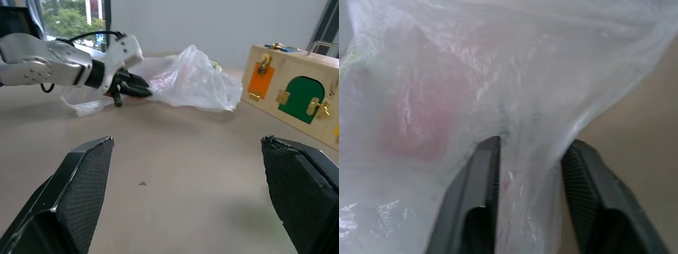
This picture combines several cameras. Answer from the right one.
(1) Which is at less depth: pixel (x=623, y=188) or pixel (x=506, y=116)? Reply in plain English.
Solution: Pixel (x=623, y=188) is the nearer one.
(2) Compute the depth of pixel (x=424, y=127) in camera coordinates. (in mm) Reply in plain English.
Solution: About 136 millimetres from the camera.
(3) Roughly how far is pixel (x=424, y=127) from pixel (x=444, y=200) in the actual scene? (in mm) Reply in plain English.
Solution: roughly 82 millimetres
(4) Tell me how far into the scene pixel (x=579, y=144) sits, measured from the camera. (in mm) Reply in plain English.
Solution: 82 millimetres, roughly.
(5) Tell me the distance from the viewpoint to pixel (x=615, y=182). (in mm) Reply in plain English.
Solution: 66 millimetres.
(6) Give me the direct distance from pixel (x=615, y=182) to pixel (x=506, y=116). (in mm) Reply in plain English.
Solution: 62 millimetres or so.
